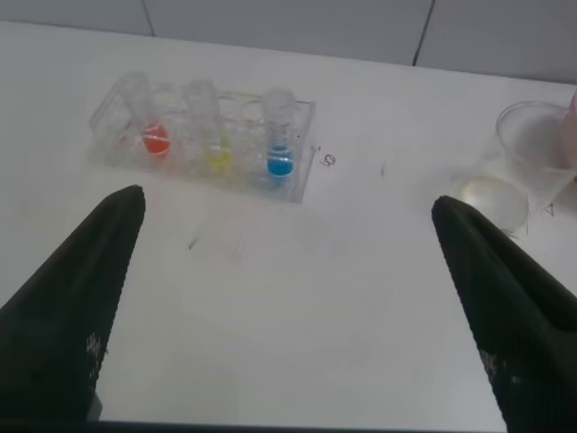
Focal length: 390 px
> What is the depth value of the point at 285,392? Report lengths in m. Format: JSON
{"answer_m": 0.332}
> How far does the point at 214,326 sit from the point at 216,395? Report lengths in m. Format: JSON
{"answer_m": 0.060}
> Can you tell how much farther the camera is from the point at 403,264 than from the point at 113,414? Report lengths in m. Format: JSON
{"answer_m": 0.075}
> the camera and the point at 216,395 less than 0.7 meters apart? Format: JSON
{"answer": true}
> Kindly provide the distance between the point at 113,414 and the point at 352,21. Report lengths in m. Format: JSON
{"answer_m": 0.525}
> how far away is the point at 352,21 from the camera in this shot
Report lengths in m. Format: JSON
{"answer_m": 0.519}
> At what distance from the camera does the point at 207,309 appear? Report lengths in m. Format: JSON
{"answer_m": 0.372}
